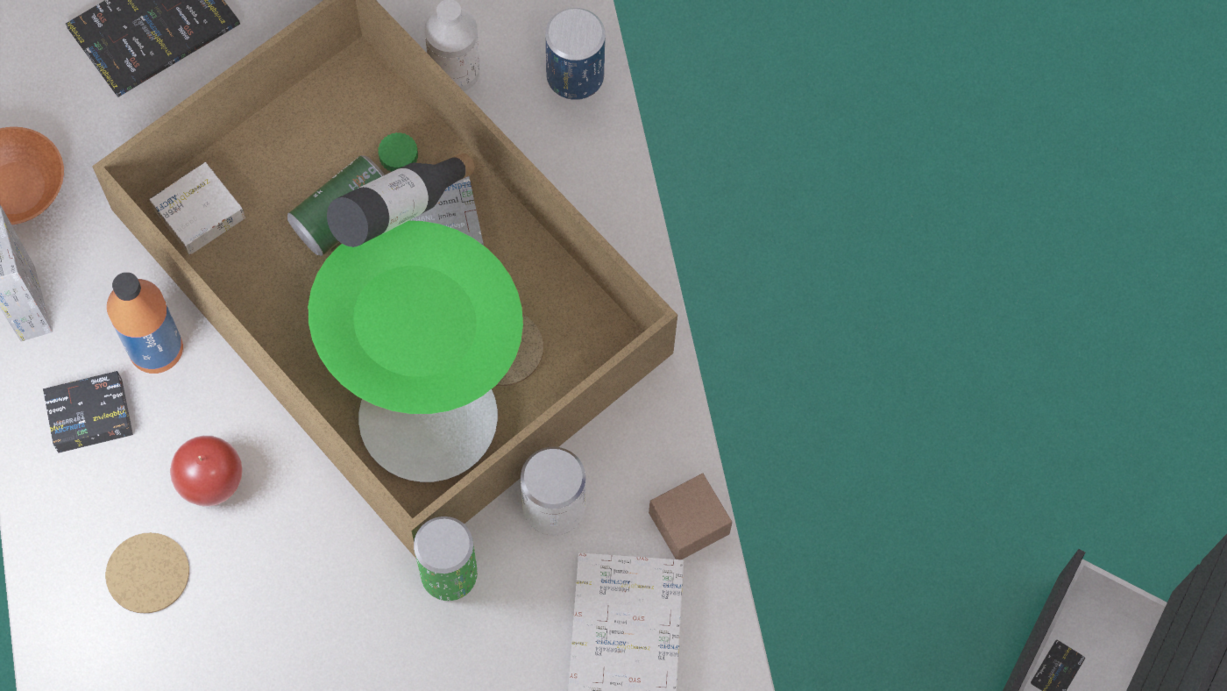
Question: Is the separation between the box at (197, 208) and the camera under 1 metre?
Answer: No.

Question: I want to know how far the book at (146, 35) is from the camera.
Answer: 2.77 metres.

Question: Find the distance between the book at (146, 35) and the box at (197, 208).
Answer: 0.27 metres.

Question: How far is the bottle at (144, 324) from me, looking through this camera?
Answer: 2.48 metres.

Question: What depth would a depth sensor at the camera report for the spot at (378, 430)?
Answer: 2.57 metres.

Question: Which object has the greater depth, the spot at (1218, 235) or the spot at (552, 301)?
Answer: The spot at (1218, 235).

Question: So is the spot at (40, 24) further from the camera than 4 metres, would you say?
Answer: No.

